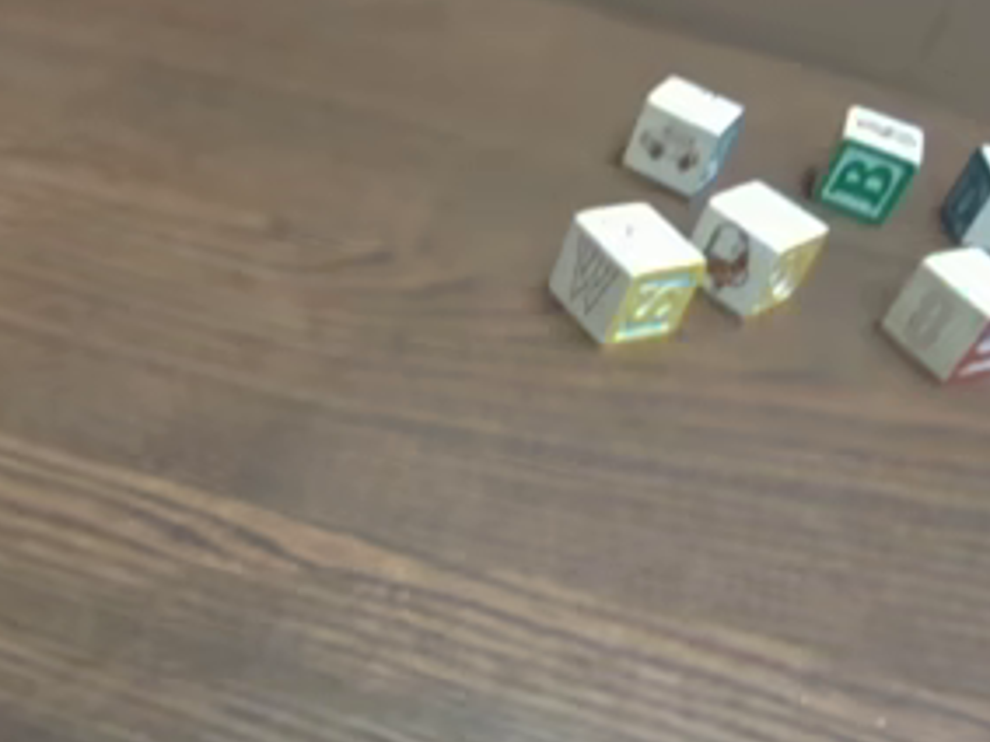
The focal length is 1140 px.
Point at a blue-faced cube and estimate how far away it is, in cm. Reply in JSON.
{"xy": [690, 120], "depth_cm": 41.0}
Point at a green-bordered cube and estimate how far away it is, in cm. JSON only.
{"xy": [869, 173], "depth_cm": 43.0}
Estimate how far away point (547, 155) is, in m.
0.431
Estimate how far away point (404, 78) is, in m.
0.454
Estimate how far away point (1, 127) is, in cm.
37.2
